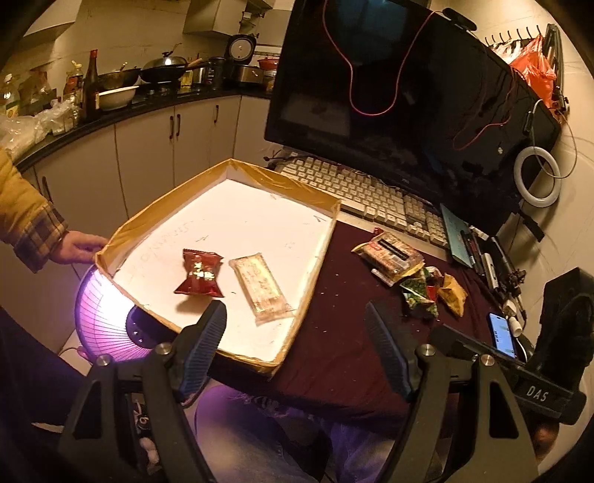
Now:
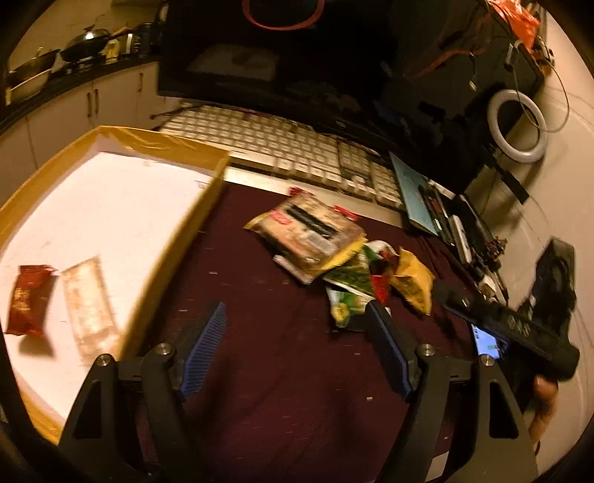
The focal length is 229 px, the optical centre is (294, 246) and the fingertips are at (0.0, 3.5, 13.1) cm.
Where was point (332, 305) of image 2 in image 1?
[405, 299]
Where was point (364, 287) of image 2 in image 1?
[422, 292]
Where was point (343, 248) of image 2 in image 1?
[412, 266]
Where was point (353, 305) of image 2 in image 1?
[417, 299]
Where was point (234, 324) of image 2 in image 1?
[347, 307]
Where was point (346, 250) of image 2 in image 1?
[414, 267]
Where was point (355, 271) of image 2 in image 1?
[418, 281]
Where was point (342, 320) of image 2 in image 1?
[411, 308]
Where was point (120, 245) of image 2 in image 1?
[274, 249]
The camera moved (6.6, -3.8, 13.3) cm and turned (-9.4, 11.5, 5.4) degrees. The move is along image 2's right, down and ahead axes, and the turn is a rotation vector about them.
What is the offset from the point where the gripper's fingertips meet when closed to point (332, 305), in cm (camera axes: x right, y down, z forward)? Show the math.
Same point in image 1: (405, 299)
Lens distortion: too large to triangulate
Estimated depth ≈ 18.6 cm
Right of the camera ≈ 3.2 cm
Down from the camera ≈ 5.0 cm
From the fingertips = (right, down, depth) - fingertips = (3.2, 5.0, 18.6) - (0.0, 3.5, 13.1) = (3.2, 1.5, 5.5) cm
Between the fingers? no
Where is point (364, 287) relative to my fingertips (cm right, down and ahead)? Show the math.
Same point in image 1: (422, 292)
Lens distortion: too large to triangulate
Estimated depth ≈ 21.2 cm
Right of the camera ≈ 6.8 cm
Down from the camera ≈ 4.0 cm
From the fingertips = (right, down, depth) - fingertips = (6.8, 4.0, 21.2) - (0.0, 3.5, 13.1) = (6.8, 0.5, 8.1) cm
Between the fingers? no
